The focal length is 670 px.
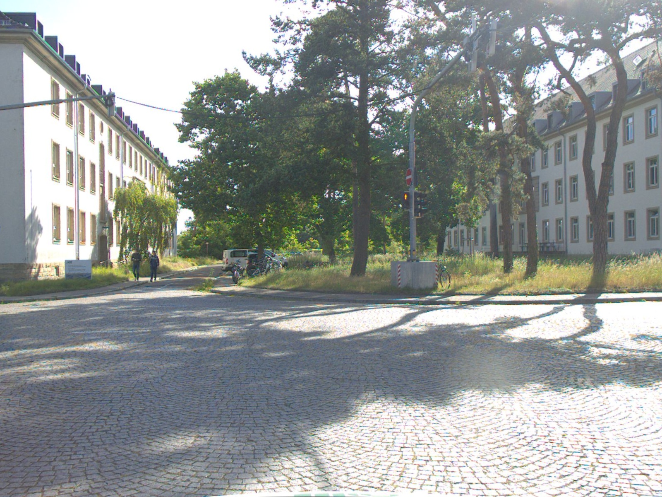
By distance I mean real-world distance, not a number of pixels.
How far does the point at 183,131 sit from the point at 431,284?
2431 cm

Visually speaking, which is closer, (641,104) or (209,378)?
(209,378)

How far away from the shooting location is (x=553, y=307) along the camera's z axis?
1804 cm

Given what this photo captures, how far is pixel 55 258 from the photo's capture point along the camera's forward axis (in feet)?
124

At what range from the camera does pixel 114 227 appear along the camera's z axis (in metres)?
54.2

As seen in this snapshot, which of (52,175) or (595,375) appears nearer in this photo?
(595,375)

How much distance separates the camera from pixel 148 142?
255 ft

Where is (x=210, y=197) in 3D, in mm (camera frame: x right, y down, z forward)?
(-7741, -3104, 42740)

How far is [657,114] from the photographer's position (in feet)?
157

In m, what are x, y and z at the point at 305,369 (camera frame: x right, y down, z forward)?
(-0.34, 1.51, 8.77)

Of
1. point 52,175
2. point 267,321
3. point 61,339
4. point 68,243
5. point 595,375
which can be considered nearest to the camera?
point 595,375

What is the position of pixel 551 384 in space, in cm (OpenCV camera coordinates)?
(255, 150, 783)

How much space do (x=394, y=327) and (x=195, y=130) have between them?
32938mm

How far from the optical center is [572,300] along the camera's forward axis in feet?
67.8

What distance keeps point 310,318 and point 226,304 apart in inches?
223

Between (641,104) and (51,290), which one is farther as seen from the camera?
(641,104)

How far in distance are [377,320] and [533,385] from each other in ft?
23.8

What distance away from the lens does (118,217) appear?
53.9 meters

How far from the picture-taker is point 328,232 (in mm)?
69252

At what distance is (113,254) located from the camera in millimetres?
53941

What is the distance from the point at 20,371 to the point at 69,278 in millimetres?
26013

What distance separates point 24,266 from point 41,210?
3700 millimetres

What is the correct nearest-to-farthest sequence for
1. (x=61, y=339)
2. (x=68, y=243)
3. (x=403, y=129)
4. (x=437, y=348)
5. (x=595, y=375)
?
1. (x=595, y=375)
2. (x=437, y=348)
3. (x=61, y=339)
4. (x=403, y=129)
5. (x=68, y=243)
